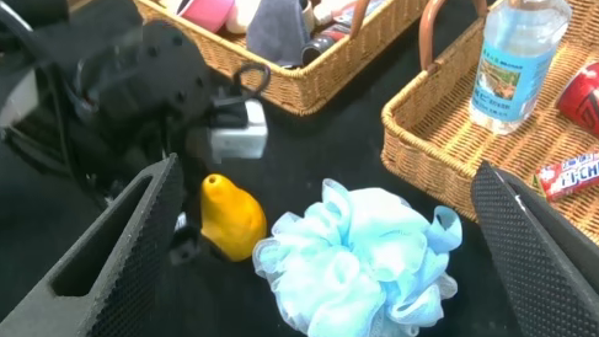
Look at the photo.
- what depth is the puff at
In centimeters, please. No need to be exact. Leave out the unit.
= 28
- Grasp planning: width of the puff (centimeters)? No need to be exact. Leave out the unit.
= 12
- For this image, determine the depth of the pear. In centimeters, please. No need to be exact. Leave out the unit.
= 37
